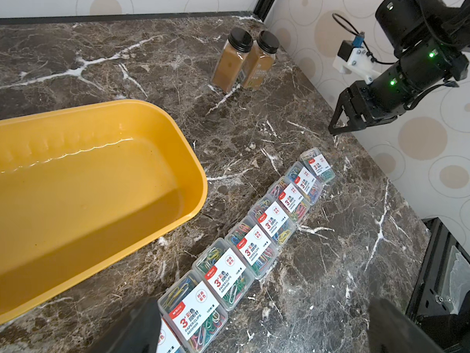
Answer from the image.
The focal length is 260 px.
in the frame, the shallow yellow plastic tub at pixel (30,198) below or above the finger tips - Above.
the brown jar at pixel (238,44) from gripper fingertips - 16.4in.
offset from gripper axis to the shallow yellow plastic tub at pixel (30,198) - 9.8in left and 2.7in down.
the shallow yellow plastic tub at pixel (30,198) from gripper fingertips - 12.2in.
